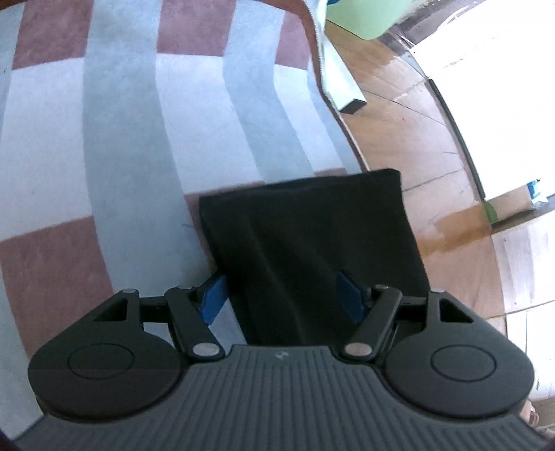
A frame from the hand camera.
Q: Please verify whether the lens is less than 9 cm from the black garment seen at [312, 236]. Yes or no?
A: no
Q: The spot at [481, 188] — depth? Roughly is fine.
A: 109 cm
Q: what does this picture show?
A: a black gripper is over a piece of dark folded fabric lying on a checked cloth in pale blue, white and brownish tones.
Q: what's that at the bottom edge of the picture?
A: it's a black robot gripper with two jaws.
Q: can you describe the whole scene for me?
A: the view is tilted, with a checked, striped cloth filling the left side and a dark piece of folded fabric on it near the middle. a wooden floor and some white objects are visible toward the upper right. a black two-jawed gripper reaches in from the bottom.
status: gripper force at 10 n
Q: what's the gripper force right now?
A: the gripper force is 10 n.
Q: Does the spot at [439, 417] lie farther from the camera than the spot at [270, 280]? Yes or no?
A: no
